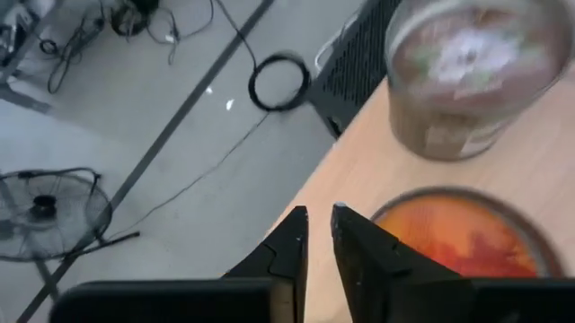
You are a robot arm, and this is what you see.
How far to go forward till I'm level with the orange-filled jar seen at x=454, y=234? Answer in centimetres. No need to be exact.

about 6 cm

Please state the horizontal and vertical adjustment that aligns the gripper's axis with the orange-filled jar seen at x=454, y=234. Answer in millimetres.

92 mm right, then 47 mm down

